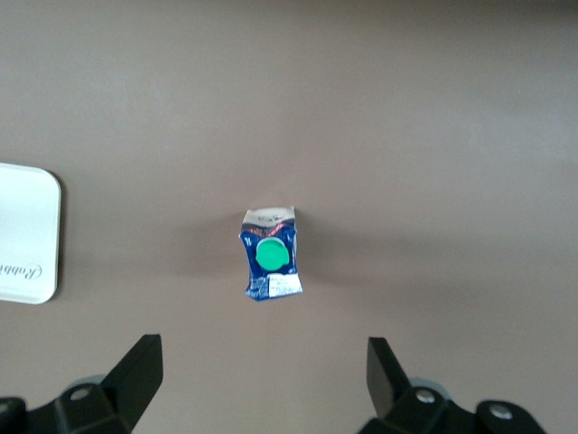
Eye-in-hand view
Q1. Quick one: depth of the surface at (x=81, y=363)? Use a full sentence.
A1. In this image, the depth of the surface at (x=81, y=363) is roughly 0.595m.

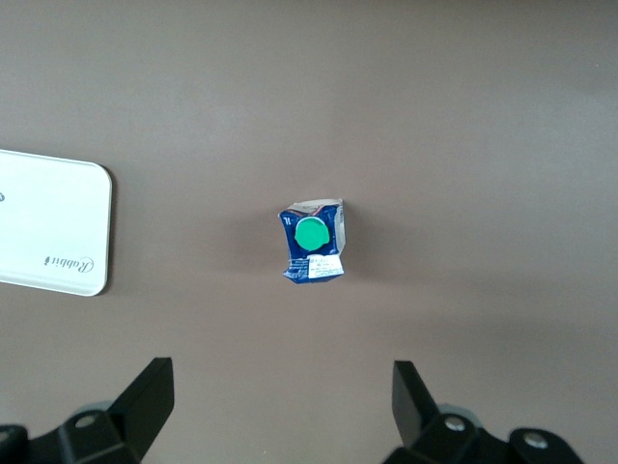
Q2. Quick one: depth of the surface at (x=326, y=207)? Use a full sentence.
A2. In this image, the depth of the surface at (x=326, y=207) is roughly 0.400m.

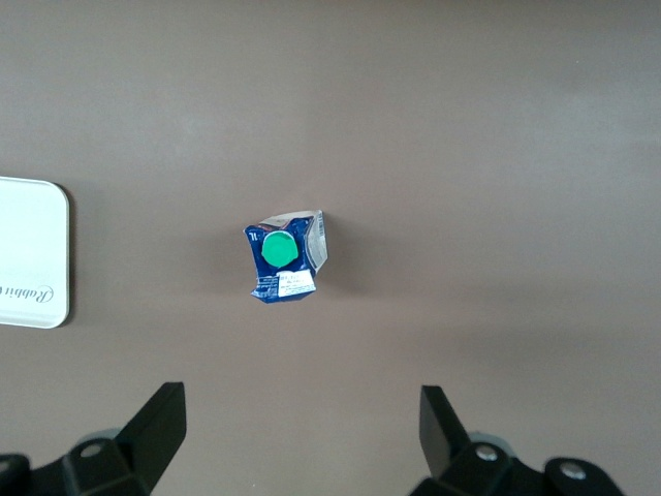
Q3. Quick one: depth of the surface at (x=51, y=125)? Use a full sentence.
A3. In this image, the depth of the surface at (x=51, y=125) is roughly 0.563m.

